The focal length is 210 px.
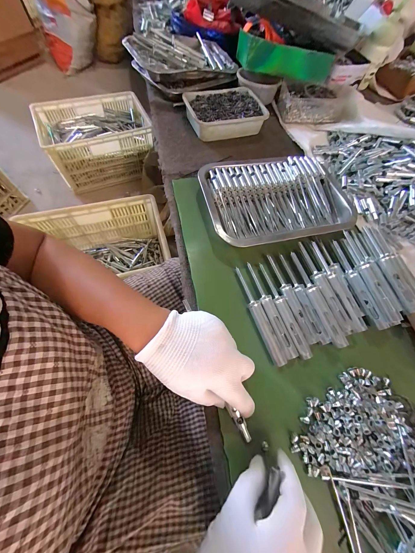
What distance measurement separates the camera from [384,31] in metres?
0.49

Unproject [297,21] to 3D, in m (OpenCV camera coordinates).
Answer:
(0.236, -0.672, 0.530)

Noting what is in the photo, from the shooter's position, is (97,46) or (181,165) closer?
(181,165)

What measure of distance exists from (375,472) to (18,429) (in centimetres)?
34.8

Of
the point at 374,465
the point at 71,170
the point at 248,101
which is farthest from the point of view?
the point at 71,170

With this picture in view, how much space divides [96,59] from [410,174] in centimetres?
277.9

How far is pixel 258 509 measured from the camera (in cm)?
19.5

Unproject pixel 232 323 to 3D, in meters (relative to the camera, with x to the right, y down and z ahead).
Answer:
(0.036, 0.067, 0.308)

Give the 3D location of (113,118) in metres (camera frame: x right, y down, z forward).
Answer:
(-0.454, -0.768, 1.011)

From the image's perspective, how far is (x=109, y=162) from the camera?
1.00 meters

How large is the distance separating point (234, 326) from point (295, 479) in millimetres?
162

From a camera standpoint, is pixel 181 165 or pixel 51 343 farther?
pixel 181 165

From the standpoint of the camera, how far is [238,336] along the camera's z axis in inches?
11.89

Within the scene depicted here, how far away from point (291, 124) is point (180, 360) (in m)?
0.60

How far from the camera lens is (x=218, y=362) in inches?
8.54

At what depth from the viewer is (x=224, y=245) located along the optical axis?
1.158 feet

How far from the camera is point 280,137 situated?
1.634 ft

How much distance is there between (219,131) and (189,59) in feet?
0.89

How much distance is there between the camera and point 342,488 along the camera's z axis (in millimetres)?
234

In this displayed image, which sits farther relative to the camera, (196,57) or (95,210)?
(95,210)

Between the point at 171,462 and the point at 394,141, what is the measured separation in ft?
2.43

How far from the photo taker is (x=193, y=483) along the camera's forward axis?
0.33 metres

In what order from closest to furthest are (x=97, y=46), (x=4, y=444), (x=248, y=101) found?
(x=4, y=444) → (x=248, y=101) → (x=97, y=46)
